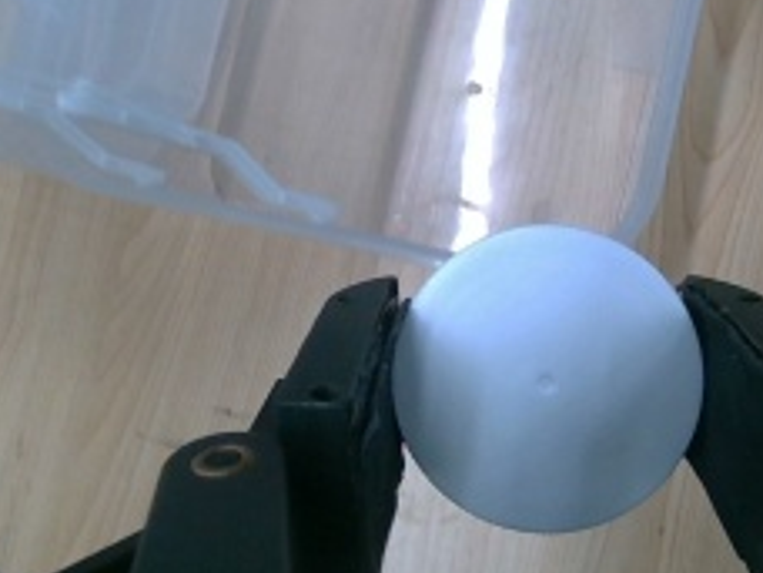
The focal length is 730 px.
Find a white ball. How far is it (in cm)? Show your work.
Pixel: (547, 376)
Opposite edges: (393, 378), (701, 378)
Apparent span = 701 − 393 = 308 px
Actual span ≈ 3.6 cm
Depth = focal length × actual span / apparent span = 730 × 3.6 / 308 = 8.5 cm
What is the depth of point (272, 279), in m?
0.305
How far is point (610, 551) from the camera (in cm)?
27.9
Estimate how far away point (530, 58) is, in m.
0.293
